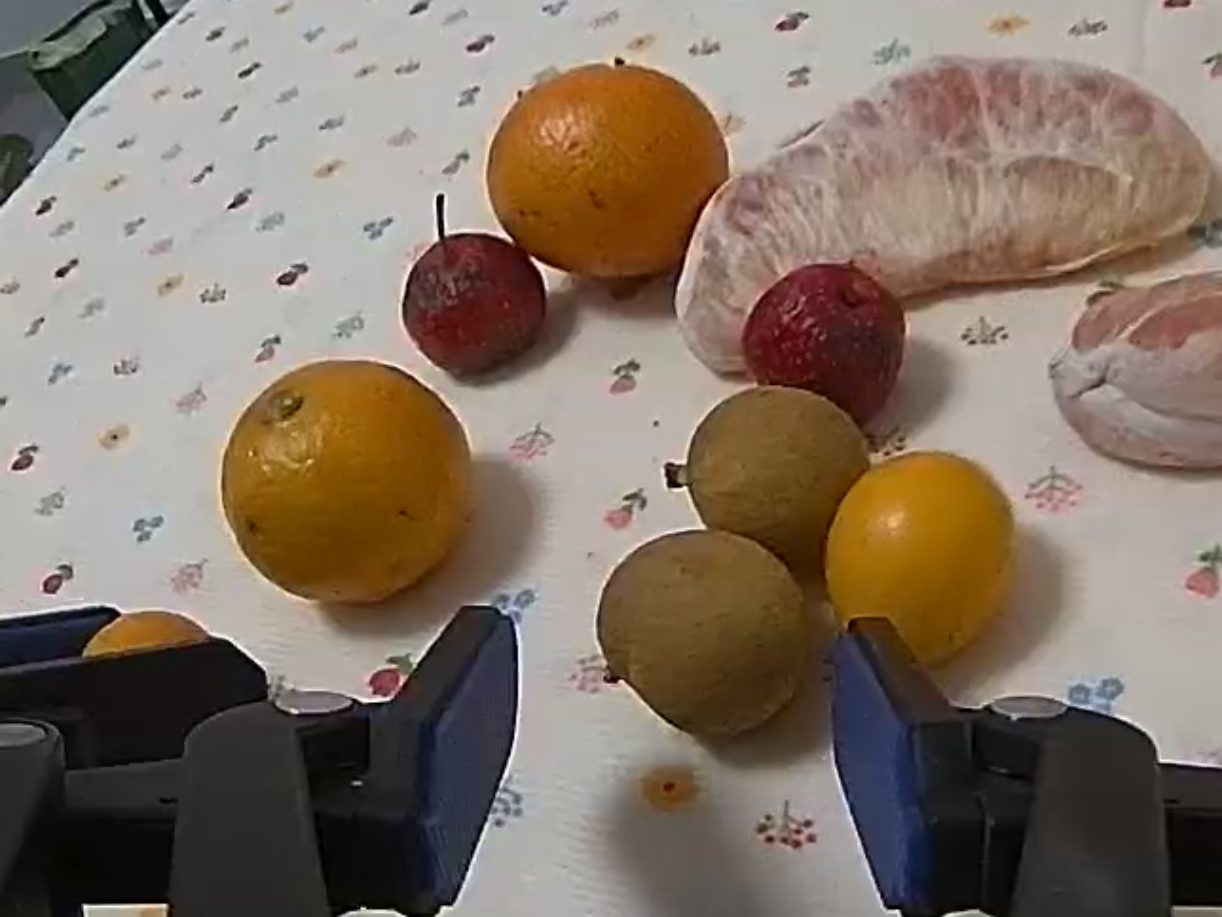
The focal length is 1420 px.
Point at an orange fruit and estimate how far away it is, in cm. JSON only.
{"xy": [604, 169], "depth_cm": 23.9}
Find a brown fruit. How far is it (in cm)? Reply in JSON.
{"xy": [699, 614], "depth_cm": 16.9}
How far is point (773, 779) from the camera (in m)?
0.171
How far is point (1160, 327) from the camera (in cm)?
17.8
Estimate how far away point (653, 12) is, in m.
0.340
